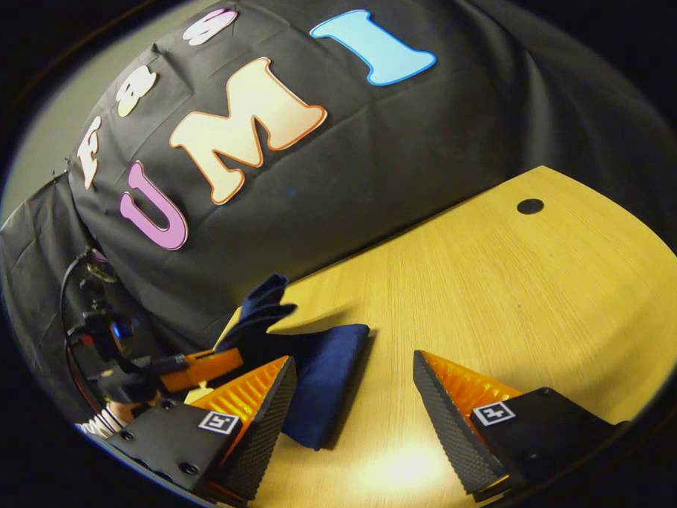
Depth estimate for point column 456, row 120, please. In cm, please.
35.7 centimetres.
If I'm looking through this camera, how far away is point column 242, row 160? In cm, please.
46.3 centimetres.
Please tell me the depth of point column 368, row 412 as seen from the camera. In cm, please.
23.0 centimetres.
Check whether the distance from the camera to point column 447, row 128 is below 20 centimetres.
No.
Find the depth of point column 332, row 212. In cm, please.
51.3 centimetres.
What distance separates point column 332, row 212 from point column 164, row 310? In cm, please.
93.4 centimetres.
